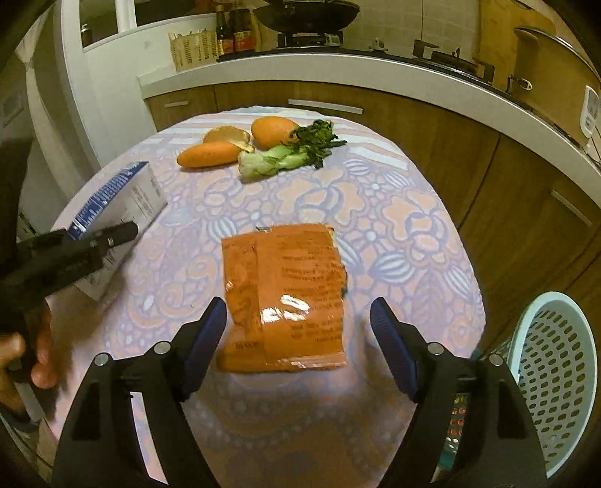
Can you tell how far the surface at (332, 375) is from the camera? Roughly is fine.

114 millimeters

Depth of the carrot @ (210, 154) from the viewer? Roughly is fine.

234 millimeters

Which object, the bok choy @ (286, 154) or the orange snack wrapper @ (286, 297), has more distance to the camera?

The bok choy

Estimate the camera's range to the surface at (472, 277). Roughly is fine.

152 millimeters

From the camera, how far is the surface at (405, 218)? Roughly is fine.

187 millimeters

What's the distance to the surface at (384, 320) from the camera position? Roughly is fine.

96 millimeters

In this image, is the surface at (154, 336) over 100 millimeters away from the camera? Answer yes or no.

Yes

